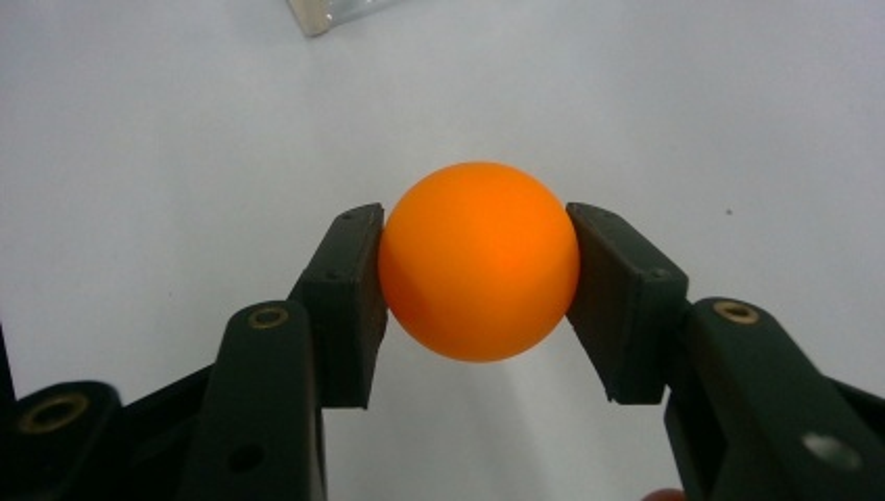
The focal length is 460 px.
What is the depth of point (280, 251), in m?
0.186
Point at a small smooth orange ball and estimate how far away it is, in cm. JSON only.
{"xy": [476, 253], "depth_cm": 8.7}
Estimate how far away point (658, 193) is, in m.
0.187
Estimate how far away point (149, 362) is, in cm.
17.8
